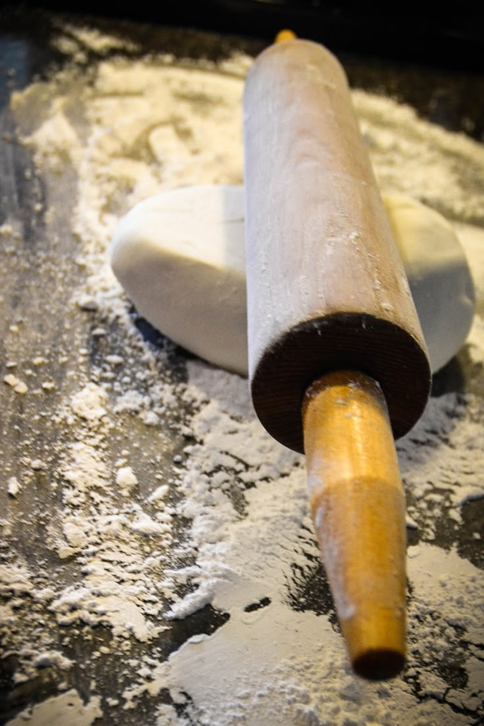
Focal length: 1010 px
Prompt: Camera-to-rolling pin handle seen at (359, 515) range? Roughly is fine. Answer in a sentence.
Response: The rolling pin handle seen at (359, 515) lies at roughly 326 mm from the camera.

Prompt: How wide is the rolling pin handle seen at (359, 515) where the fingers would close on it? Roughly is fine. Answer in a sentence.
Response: Measured across, the rolling pin handle seen at (359, 515) comes to 29 mm.

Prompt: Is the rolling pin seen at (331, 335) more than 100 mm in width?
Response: No

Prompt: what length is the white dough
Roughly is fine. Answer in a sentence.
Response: End to end, the white dough spans about 166 mm.

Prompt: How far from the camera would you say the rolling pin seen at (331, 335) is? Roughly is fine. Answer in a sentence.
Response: The distance between the camera and the rolling pin seen at (331, 335) comes out to 349 mm.

